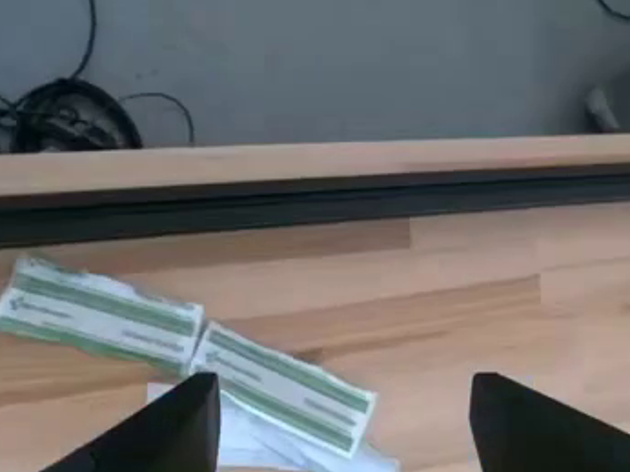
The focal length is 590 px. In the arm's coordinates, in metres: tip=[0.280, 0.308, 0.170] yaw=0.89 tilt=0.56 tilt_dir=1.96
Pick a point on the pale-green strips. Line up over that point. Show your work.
Pale-green strips: at (181, 339)
Going straight down, the gripper lands at: (213, 391)
Offset right in the image ~ -0.016 m
Offset up in the image ~ 0.023 m
Image right, in the arm's axes = (cos(yaw), sin(yaw)) = (cos(0.89), sin(0.89)) = (0.629, 0.777)
Image up, in the arm's axes = (-sin(yaw), cos(yaw)) = (-0.777, 0.629)
Move = offset right * image right + offset up * image up = -0.016 * (0.629, 0.777) + 0.023 * (-0.777, 0.629) = (-0.028, 0.002) m
New position = tip + move = (0.280, 0.308) + (-0.028, 0.002) = (0.252, 0.310) m
Distance to move = sqrt((-0.028)**2 + 0.002**2) = 0.028 m
Lined up to begin with (within 0.02 m)? 0.028 >= 0.02, so no
